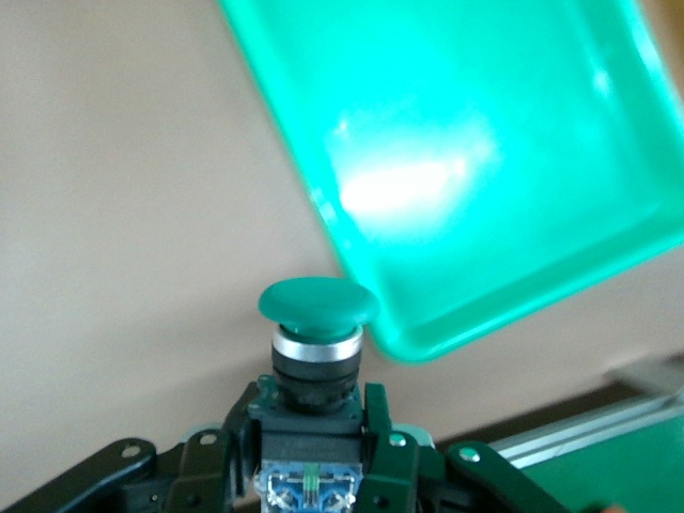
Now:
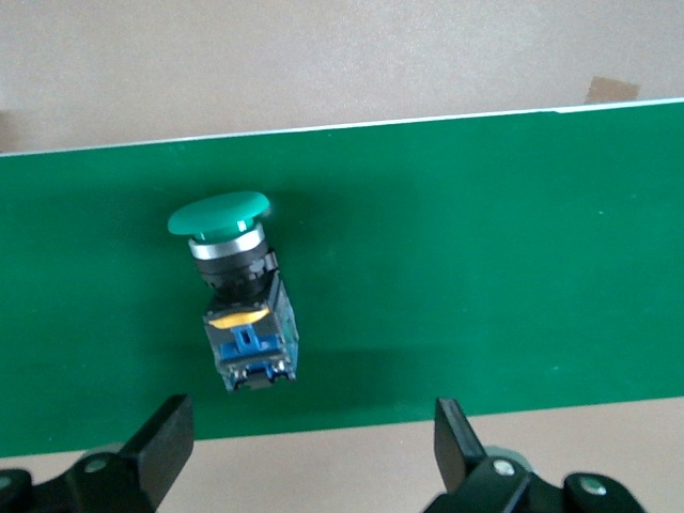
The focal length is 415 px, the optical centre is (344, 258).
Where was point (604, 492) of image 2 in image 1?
on the gripper
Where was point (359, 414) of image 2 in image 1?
out of view
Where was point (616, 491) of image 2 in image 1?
on the gripper
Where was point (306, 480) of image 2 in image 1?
out of view
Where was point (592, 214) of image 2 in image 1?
out of view
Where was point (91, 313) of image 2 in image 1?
out of view
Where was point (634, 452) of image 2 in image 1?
out of view
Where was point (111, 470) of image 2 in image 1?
on the gripper
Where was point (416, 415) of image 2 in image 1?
out of view
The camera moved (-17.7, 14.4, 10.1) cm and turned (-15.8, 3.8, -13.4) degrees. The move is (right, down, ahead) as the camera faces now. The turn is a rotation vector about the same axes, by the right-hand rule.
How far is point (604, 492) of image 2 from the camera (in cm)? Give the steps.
Match in image 1: it moves with the camera, so can't triangulate
Depth by eye ≈ 9.3 cm
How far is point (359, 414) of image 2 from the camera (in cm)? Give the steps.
Match in image 1: out of view, so can't triangulate
Depth by eye ≈ 21.4 cm
